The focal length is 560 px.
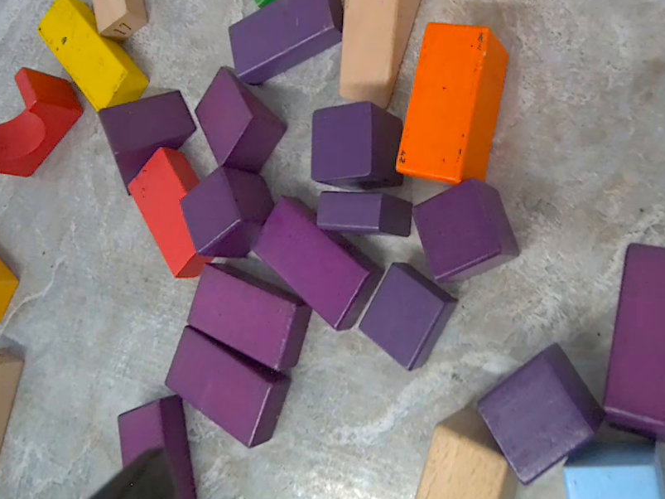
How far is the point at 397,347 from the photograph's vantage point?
25.0 cm

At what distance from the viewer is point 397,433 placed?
26.6 cm

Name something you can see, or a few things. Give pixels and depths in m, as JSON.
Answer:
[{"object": "scattered blocks", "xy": [317, 259], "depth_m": 0.275}]

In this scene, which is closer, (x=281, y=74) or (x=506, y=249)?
(x=506, y=249)

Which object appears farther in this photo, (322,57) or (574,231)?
(322,57)

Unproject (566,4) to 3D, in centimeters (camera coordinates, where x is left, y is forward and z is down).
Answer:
(-10.4, 22.4, -10.2)

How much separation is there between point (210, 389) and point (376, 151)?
0.14m

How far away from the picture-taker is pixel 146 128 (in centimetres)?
34.5

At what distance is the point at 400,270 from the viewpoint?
0.25m

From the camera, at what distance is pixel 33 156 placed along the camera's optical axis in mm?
406

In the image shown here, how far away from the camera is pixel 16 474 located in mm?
403

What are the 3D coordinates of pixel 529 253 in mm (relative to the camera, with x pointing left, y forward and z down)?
(-85, 233, 2)

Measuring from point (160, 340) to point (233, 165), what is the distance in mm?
104

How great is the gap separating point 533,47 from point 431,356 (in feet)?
0.46

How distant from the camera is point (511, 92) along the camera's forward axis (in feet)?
0.78

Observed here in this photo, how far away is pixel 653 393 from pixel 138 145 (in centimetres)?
28.8

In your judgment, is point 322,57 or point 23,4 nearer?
point 322,57

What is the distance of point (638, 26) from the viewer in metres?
0.21
